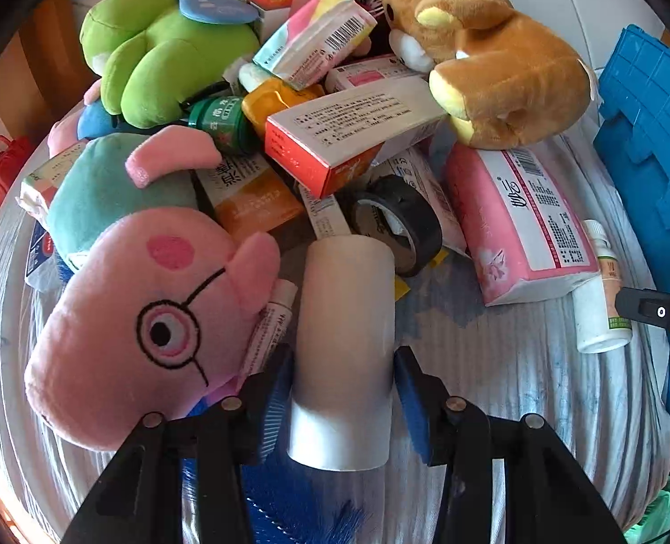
Would you say the white roll @ 345,319 lies more than 0.23 metres from where the camera is? no
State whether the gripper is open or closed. Open
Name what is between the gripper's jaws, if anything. A white roll
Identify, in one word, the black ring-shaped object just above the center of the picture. Tape
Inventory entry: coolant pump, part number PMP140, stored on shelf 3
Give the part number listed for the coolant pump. The coolant pump's part number is PMP140.
Find the distance between the pink pig plush @ 133,319 and the camera. Give it in meters. Just the number. 0.073
